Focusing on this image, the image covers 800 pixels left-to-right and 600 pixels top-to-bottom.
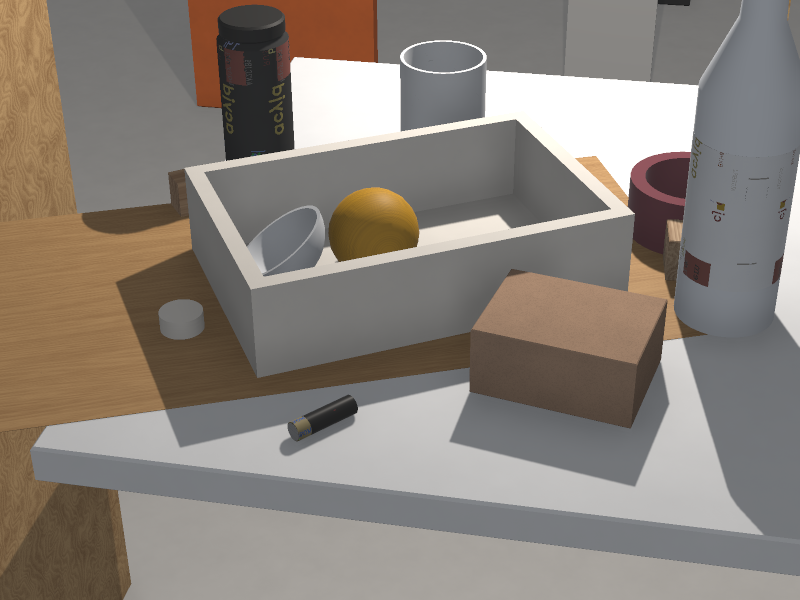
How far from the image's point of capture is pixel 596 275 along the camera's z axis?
42.80 inches

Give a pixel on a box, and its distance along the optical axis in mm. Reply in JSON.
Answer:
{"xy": [568, 347], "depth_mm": 957}

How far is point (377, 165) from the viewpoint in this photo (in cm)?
118.9

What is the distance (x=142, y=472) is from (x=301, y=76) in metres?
0.646

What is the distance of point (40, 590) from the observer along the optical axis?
5.609 ft

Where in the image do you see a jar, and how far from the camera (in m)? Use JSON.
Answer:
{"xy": [255, 81], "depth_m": 1.217}

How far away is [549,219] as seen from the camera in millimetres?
1189

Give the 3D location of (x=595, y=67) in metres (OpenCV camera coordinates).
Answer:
(0.467, -0.555, 3.383)

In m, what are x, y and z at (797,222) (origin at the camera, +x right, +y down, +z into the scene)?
(0.340, -0.066, 1.212)

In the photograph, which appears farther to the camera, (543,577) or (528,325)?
(543,577)

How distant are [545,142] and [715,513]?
395 mm

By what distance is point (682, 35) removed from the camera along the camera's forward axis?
379.0 cm

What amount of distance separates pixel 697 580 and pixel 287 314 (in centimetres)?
120.6

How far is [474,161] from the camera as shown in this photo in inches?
48.08

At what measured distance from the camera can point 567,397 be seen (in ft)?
3.195

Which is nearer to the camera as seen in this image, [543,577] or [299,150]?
[299,150]

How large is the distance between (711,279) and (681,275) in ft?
0.105

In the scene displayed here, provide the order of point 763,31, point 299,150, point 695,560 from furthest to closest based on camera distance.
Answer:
point 299,150, point 763,31, point 695,560

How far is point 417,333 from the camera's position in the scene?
1.053 meters
